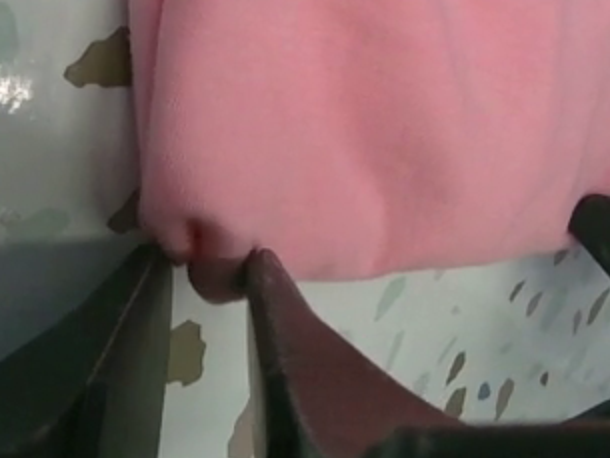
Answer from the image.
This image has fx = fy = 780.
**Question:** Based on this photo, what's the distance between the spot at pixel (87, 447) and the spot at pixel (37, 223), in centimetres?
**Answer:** Just about 6.7 centimetres.

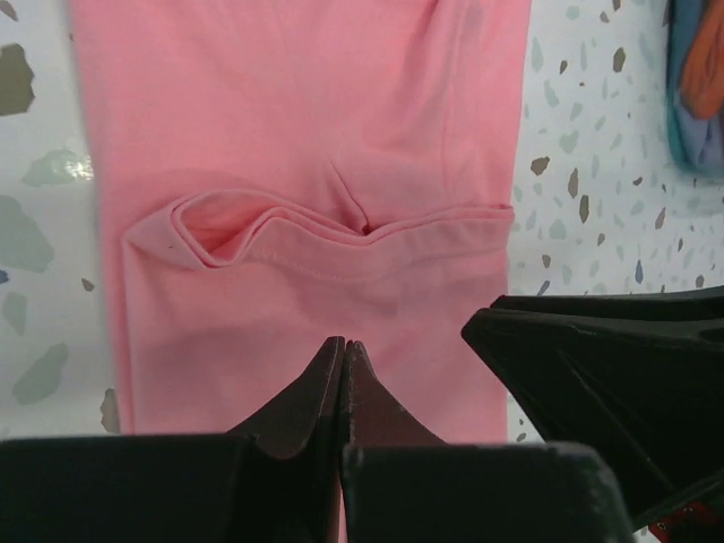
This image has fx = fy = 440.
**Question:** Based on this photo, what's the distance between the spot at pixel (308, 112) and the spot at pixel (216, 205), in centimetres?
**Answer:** Just about 6.2 centimetres.

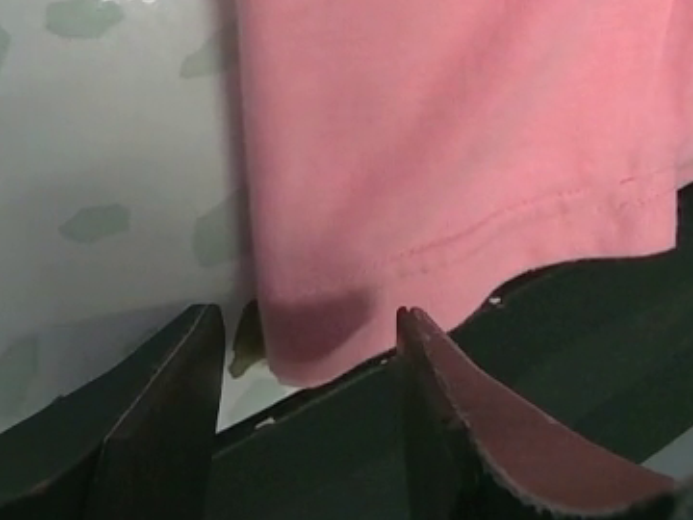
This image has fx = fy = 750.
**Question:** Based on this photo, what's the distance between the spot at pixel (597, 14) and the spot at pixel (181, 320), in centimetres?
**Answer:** Just about 10.8 centimetres.

